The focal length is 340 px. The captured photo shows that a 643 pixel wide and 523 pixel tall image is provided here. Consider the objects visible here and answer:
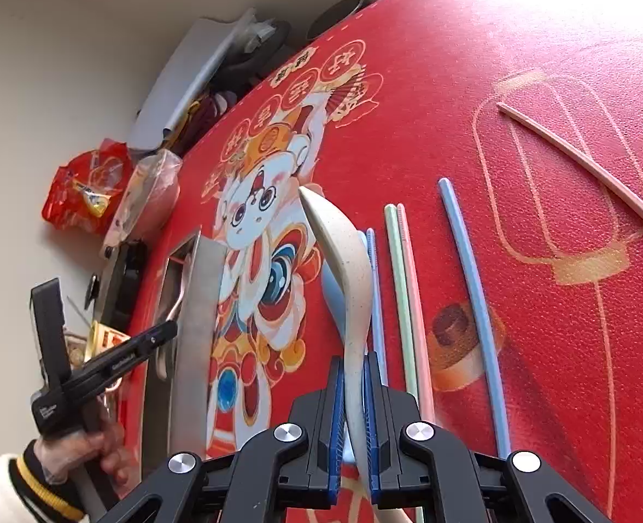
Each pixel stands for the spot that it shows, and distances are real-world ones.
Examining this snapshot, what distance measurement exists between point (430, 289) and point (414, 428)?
0.364ft

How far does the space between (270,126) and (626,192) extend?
1.316 ft

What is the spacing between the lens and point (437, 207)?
19.1cm

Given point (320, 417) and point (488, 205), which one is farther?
point (488, 205)

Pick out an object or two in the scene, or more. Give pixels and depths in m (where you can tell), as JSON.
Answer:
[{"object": "beige speckled spoon", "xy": [342, 247], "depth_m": 0.117}, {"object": "lone pale chopstick", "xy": [639, 205]}, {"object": "tray", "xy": [199, 318], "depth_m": 0.313}, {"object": "blue spoon", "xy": [331, 284]}]

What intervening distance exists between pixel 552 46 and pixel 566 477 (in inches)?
10.53

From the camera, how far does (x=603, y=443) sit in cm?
8.5

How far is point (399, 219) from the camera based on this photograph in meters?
0.202

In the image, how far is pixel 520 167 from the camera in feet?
0.522

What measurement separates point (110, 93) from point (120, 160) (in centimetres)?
40.4

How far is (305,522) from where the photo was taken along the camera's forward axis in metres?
0.168

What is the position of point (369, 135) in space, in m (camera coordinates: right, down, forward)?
(0.038, -0.104, 0.263)

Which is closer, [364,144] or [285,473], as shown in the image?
[285,473]

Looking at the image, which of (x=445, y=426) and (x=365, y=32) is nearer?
(x=445, y=426)

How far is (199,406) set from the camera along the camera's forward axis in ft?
0.924

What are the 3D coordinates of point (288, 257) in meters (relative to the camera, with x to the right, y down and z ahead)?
(-0.027, -0.003, 0.276)

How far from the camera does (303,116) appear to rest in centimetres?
36.4

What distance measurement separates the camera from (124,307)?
589 mm
